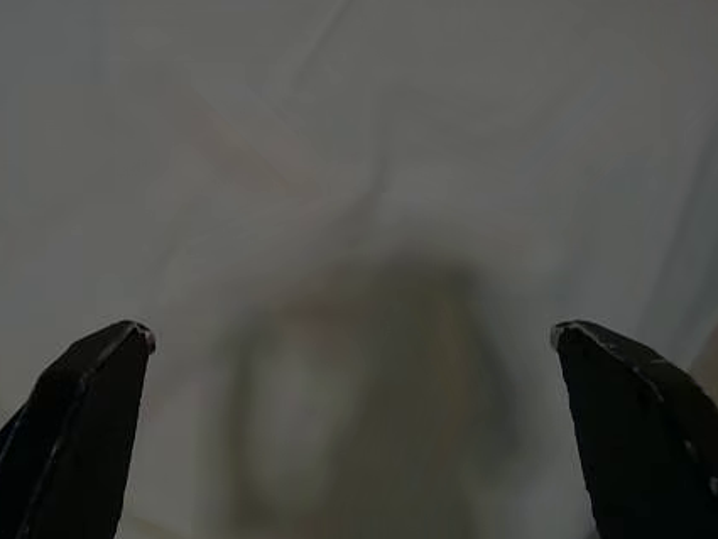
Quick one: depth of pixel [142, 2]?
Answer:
Around 32.1 cm
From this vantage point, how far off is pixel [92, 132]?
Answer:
Around 29.9 cm
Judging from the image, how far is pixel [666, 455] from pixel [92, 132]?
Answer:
Around 27.9 cm
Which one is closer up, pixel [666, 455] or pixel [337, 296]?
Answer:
Pixel [666, 455]
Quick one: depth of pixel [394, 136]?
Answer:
Around 30.1 cm
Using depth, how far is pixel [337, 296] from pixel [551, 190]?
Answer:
Around 10.2 cm
